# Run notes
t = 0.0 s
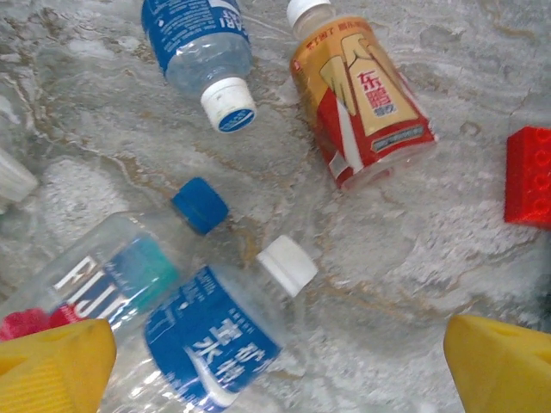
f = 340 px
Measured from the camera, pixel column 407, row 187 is 9.1 inches away.
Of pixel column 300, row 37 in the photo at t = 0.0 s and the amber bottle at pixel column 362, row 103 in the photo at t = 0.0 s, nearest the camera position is the amber bottle at pixel column 362, row 103 in the photo at t = 0.0 s.
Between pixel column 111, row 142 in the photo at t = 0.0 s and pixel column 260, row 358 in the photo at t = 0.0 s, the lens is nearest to pixel column 260, row 358 in the photo at t = 0.0 s.
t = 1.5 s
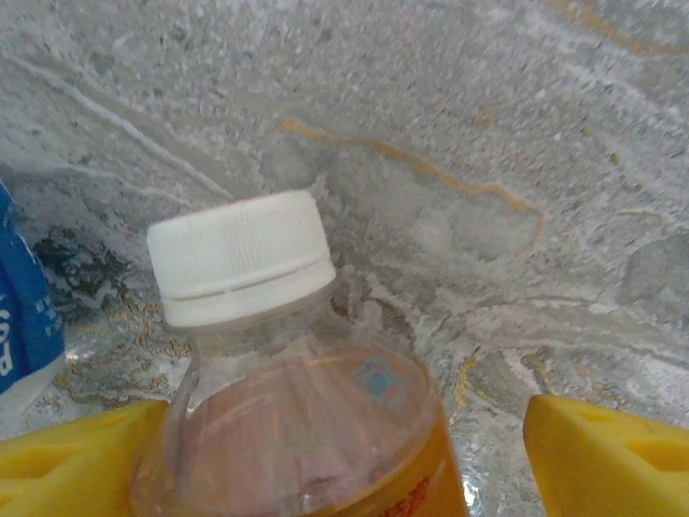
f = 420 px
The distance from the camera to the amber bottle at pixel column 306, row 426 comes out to 2.5 inches.
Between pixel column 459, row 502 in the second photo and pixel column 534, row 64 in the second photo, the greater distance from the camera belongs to pixel column 534, row 64 in the second photo.
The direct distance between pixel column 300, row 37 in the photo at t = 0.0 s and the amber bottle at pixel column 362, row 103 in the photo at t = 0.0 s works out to 3.0 inches.
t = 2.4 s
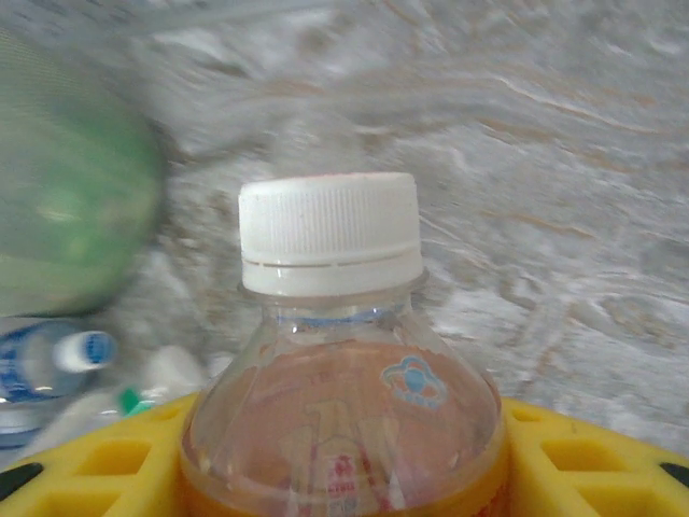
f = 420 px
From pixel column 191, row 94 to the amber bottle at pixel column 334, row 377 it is 15.2 inches.
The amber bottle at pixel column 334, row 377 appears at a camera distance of 2.6 inches.
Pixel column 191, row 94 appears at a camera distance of 15.1 inches.
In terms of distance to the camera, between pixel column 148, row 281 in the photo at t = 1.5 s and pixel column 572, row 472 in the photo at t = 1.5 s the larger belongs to pixel column 148, row 281 in the photo at t = 1.5 s.
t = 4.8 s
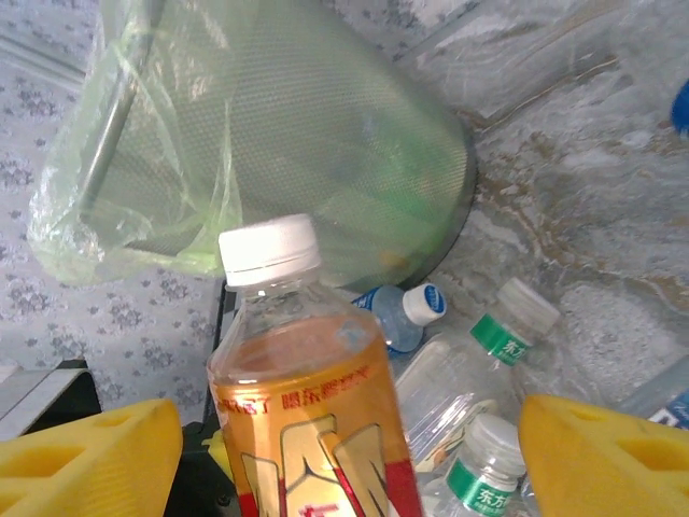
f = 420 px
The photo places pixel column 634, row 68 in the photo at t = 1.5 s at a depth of 3.7 inches.
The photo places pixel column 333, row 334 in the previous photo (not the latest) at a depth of 2.8 inches.
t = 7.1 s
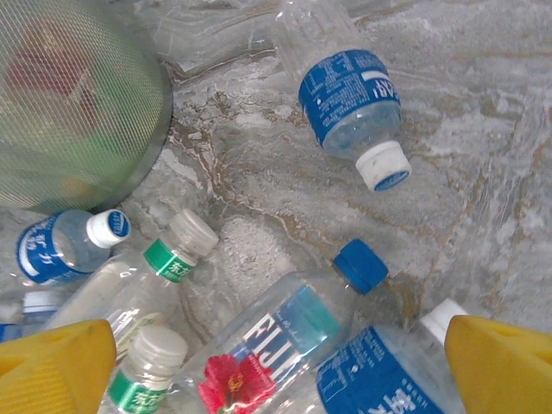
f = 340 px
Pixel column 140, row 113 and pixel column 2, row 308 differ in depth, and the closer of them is pixel column 140, row 113.
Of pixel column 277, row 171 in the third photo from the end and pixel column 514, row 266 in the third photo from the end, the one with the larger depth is pixel column 277, row 171 in the third photo from the end.
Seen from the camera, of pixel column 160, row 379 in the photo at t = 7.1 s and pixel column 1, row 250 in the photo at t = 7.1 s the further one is pixel column 1, row 250 in the photo at t = 7.1 s.
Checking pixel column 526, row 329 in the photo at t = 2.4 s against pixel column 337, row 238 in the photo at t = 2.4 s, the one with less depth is pixel column 337, row 238 in the photo at t = 2.4 s.
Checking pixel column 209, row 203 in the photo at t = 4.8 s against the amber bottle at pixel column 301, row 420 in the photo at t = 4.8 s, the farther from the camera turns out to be pixel column 209, row 203 in the photo at t = 4.8 s.
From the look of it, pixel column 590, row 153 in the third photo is 9.8 inches from the camera.
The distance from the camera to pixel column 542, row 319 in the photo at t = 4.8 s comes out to 10.7 inches.
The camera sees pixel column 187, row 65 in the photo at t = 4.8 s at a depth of 8.3 inches.
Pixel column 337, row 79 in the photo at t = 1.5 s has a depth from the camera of 3.8 inches.
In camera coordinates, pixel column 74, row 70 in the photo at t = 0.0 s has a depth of 10.2 inches.
